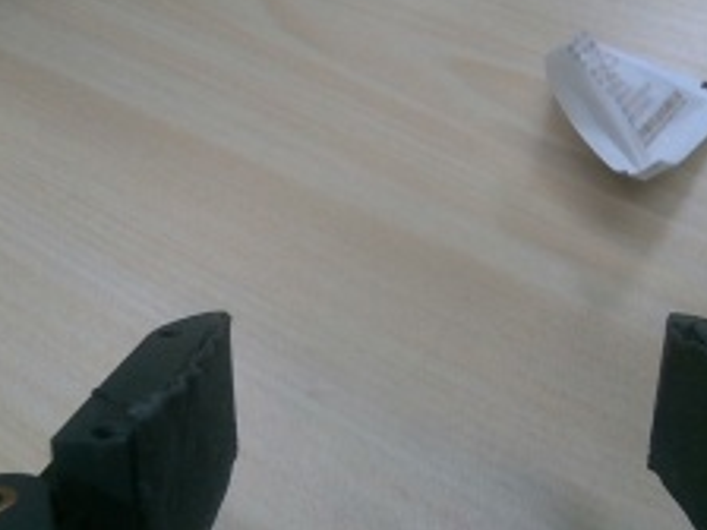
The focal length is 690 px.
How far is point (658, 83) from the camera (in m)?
0.18
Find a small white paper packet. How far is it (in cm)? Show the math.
Pixel: (645, 111)
Edge pixels: (551, 84), (702, 140)
Size in pixels = sqrt((702 - 551)^2 + (140 - 84)^2) = 161 px
Actual size: about 4.1 cm
Depth = focal length * actual size / size in pixels = 690 * 4.1 / 161 = 17.6 cm
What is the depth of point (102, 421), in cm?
6.7
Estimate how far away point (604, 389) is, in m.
0.14
